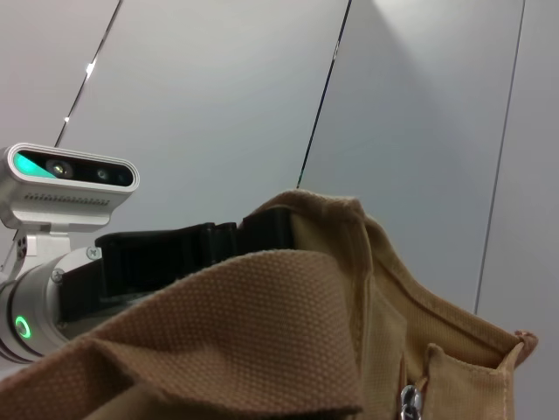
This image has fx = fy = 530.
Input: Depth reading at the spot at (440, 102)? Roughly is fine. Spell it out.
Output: seventy-four centimetres
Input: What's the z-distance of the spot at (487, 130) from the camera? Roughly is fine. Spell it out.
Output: sixty-six centimetres
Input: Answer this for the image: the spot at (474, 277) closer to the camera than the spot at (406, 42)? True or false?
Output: true
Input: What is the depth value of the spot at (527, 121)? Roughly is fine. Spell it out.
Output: sixty-two centimetres
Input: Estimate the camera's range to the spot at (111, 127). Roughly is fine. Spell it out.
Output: seventy-nine centimetres
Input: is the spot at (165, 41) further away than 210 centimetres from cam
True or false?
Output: false
